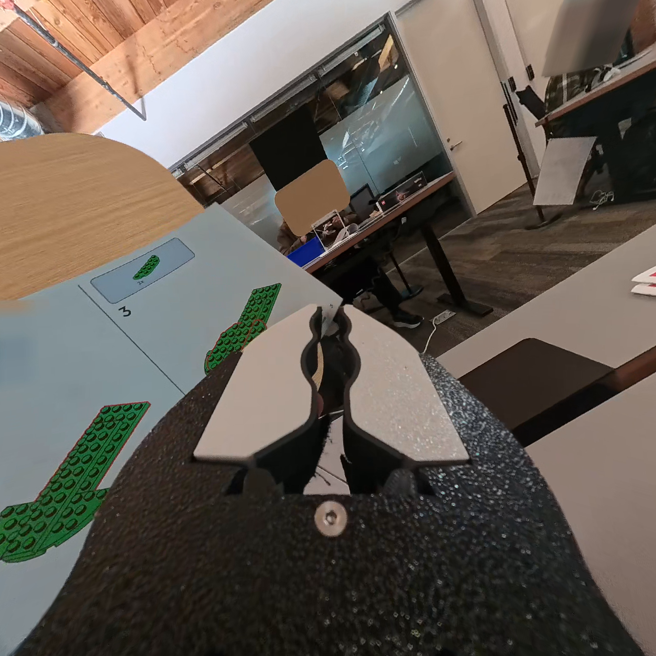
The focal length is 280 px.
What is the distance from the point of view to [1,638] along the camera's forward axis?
0.10 m

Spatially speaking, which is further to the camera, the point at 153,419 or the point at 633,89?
the point at 633,89

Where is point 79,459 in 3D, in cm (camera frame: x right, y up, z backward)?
(-10.8, -5.7, -12.0)

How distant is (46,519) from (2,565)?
0.02 metres

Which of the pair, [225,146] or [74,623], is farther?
[225,146]

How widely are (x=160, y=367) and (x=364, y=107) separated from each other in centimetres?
405.4

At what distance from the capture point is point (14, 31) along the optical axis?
2.13 metres

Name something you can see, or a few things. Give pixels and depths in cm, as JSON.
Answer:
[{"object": "instruction page", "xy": [142, 337], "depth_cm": 14.9}]

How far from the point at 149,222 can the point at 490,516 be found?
0.719 feet

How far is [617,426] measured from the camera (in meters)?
0.21

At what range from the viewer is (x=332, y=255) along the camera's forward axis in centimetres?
138.8

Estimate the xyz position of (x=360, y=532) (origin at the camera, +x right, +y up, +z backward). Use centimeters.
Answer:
(0.6, -3.5, -4.8)

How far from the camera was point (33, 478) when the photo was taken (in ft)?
0.37

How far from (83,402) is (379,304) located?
8.889 ft

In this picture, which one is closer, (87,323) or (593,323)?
(87,323)

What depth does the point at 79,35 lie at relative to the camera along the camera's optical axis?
7.919 feet

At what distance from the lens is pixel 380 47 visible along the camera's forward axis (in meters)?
3.09

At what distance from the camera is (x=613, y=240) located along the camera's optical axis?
5.280 feet
